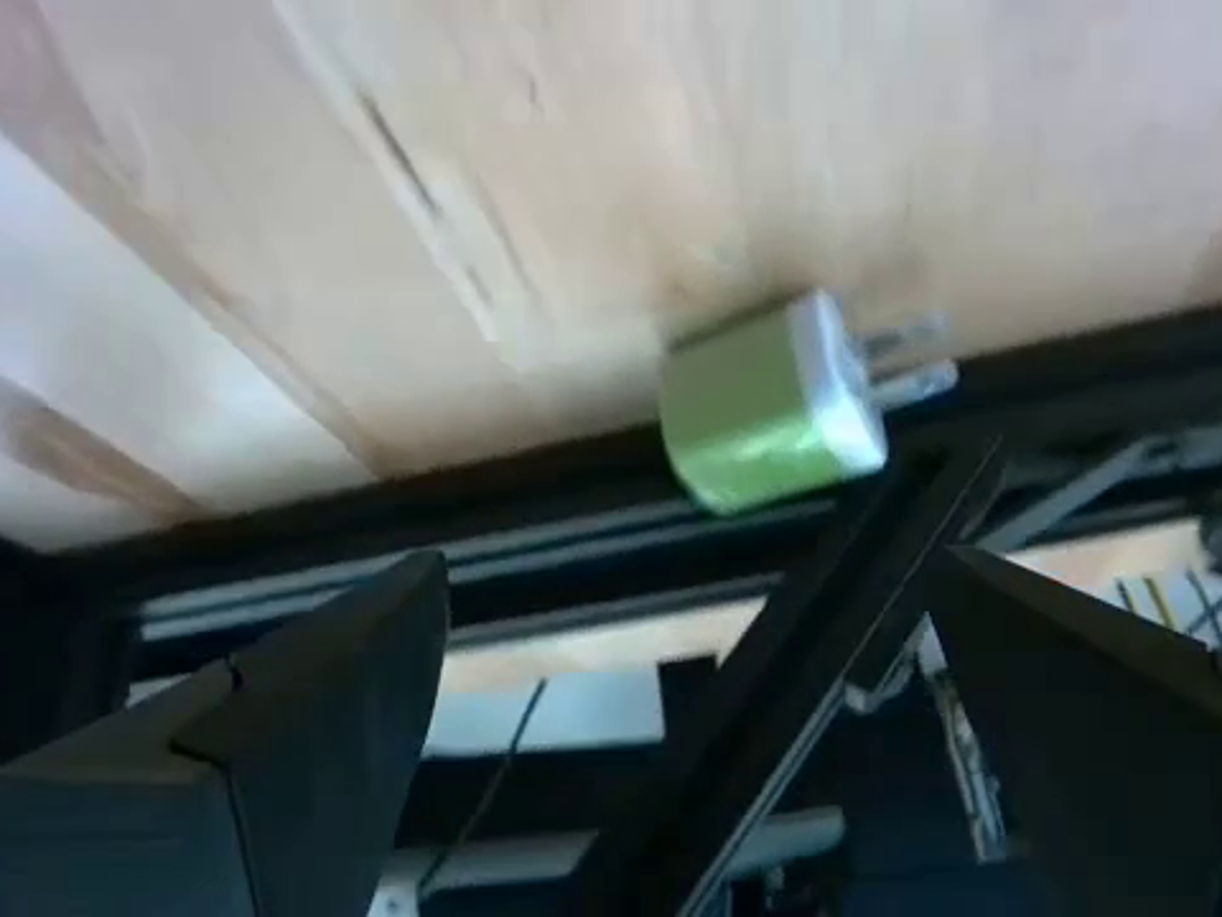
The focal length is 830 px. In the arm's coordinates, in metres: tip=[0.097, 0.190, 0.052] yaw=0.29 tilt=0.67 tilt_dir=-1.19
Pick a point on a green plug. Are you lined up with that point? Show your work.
Green plug: pixel (775, 406)
Spot straight below the gripper: (671, 241)
Error right in the image ≈ 0.016 m
Error up in the image ≈ -0.018 m
Image right, in the arm's axes = (cos(yaw), sin(yaw)) = (cos(0.29), sin(0.29)) = (0.958, 0.286)
Image up, in the arm's axes = (-sin(yaw), cos(yaw)) = (-0.286, 0.958)
Move = error right × image right + error up × image up = 0.016 × (0.958, 0.286) + (-0.018) × (-0.286, 0.958) = (0.020, -0.013) m
Target = tip + move = (0.097, 0.190) + (0.020, -0.013) = (0.117, 0.177) m
Length of the move = √(0.020² + (-0.013)²) = 0.024 m
Lined up (within 0.02 m)? 0.024 ≥ 0.02, so no
